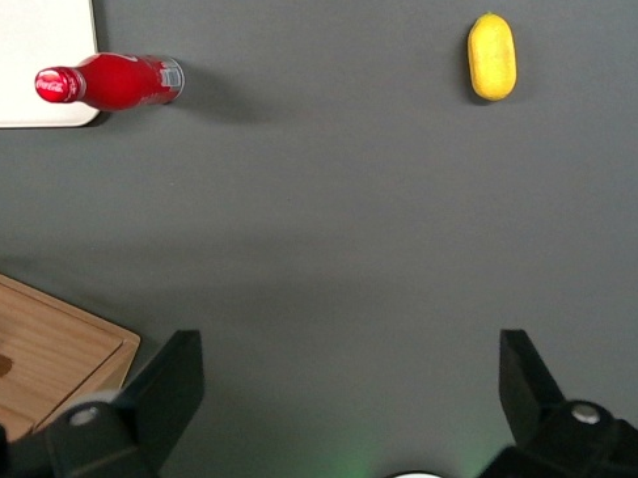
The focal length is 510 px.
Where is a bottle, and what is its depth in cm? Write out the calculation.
Location: (109, 81)
Endpoints: (110, 53), (110, 111)
Span in the image = 111 − 53 = 58 px
True span ≈ 4.9 cm
Depth = focal length × true span ÷ span in the image = 510 × 4.9 ÷ 58 = 43.1 cm
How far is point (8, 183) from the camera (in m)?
0.57
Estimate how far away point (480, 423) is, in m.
0.62
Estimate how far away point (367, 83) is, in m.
0.55
